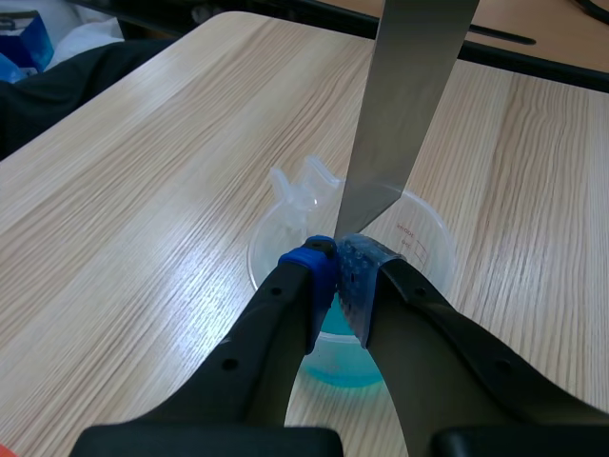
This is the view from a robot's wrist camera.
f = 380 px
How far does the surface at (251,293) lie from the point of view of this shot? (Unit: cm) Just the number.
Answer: 25
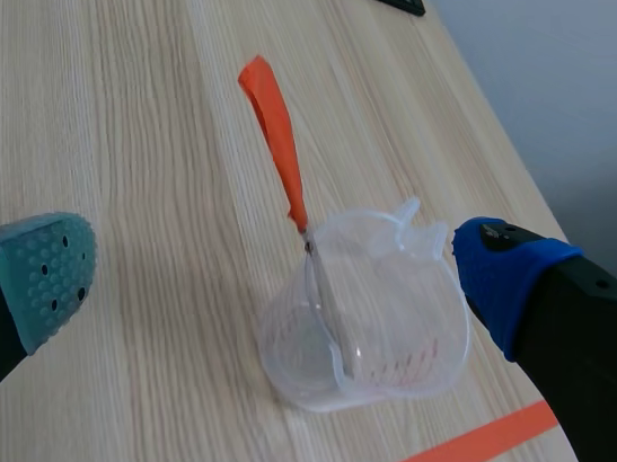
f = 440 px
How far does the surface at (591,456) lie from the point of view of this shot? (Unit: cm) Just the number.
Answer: 7
